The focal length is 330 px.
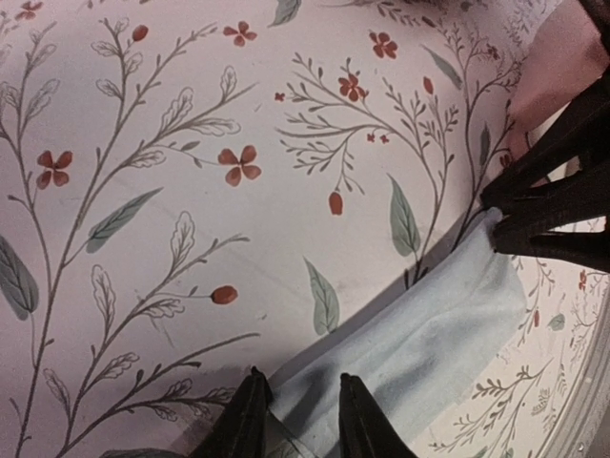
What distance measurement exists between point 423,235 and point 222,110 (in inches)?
3.60

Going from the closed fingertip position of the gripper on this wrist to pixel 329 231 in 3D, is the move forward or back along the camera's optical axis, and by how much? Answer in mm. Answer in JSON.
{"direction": "forward", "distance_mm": 19}

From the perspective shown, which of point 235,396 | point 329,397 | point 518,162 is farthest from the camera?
point 518,162

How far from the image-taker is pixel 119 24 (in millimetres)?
93

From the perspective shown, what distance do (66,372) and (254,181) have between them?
0.289 ft

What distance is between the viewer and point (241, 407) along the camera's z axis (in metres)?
0.07

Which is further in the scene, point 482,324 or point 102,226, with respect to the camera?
point 482,324

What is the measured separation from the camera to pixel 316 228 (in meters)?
0.11

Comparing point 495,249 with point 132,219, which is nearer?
point 132,219

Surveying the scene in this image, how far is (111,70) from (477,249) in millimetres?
162

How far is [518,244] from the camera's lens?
0.401ft

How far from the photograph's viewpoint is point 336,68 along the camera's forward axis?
0.12m

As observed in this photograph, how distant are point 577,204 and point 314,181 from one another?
0.10 metres

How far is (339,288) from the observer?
0.11 m

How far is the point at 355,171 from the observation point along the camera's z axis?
0.12 meters

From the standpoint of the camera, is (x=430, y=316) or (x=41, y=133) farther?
(x=430, y=316)

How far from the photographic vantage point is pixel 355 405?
7.2cm

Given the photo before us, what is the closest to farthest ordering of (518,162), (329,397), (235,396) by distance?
(235,396) < (329,397) < (518,162)

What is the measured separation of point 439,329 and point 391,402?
0.116 feet

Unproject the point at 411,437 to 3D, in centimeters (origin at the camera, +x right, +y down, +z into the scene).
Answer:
(4.7, 9.1, 11.4)

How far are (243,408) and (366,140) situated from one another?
102 mm

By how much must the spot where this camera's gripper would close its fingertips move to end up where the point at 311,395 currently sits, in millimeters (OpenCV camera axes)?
(3, 6, 6)

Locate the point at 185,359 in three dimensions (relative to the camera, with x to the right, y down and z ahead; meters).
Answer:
(-0.036, 0.041, 0.090)

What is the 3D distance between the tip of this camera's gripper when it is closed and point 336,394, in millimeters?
17

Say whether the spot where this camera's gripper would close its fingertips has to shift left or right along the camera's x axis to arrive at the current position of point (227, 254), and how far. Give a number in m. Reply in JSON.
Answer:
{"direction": "left", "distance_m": 0.024}

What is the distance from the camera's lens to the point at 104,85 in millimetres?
90

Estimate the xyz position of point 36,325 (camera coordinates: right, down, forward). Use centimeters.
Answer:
(-8.2, 3.1, 7.4)
